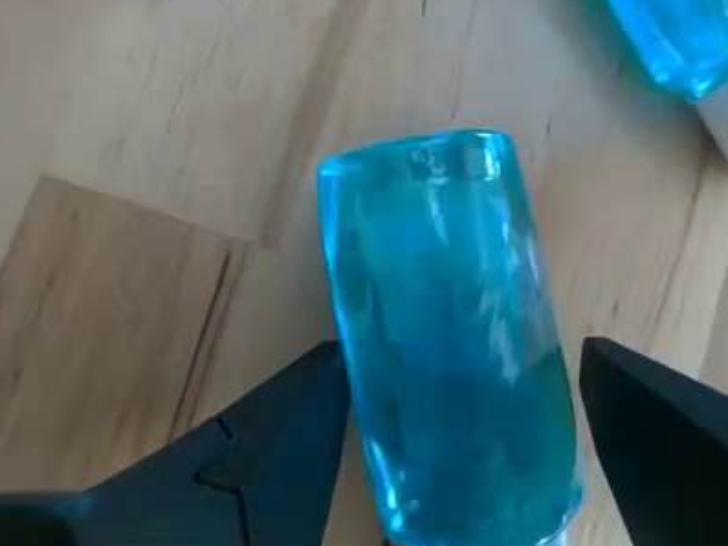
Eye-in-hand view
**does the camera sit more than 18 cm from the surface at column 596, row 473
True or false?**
False

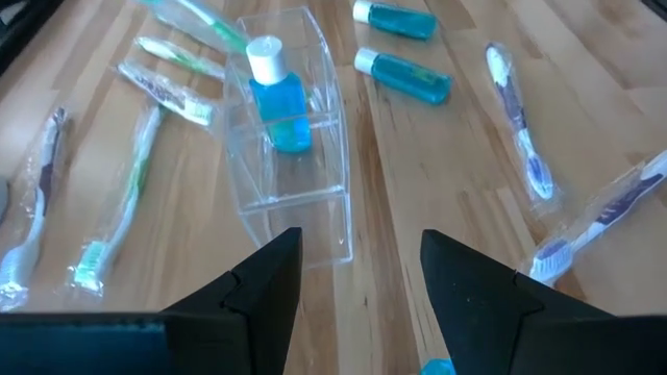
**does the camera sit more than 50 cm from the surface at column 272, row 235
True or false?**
False

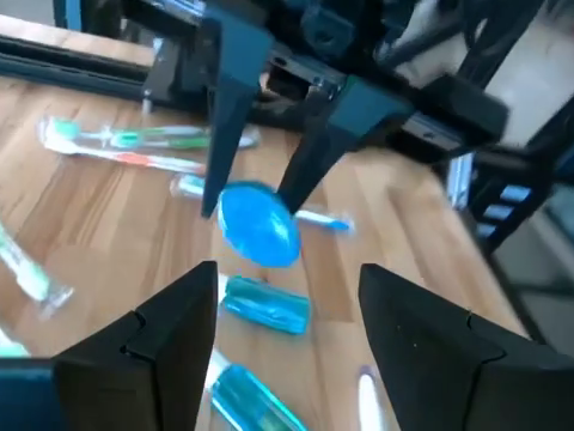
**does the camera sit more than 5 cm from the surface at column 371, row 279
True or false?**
True

